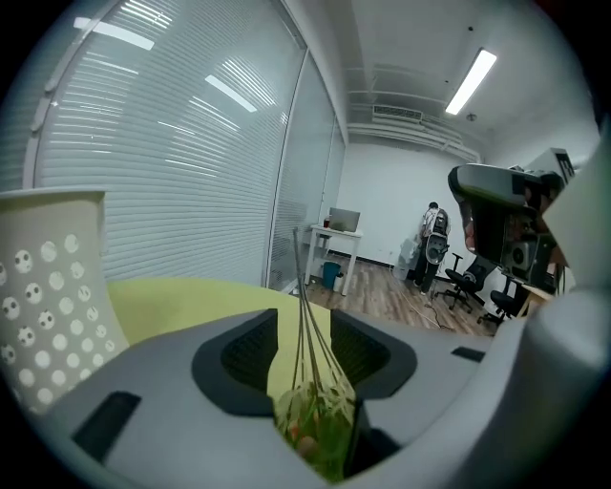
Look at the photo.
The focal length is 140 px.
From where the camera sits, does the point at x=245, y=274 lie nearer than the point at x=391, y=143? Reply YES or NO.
YES

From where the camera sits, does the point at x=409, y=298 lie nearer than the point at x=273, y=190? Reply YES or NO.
NO

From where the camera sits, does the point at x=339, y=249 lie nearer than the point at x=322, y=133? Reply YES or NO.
NO

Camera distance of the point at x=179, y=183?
1.3 feet

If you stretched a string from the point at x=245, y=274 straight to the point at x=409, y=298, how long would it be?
7.3 feet

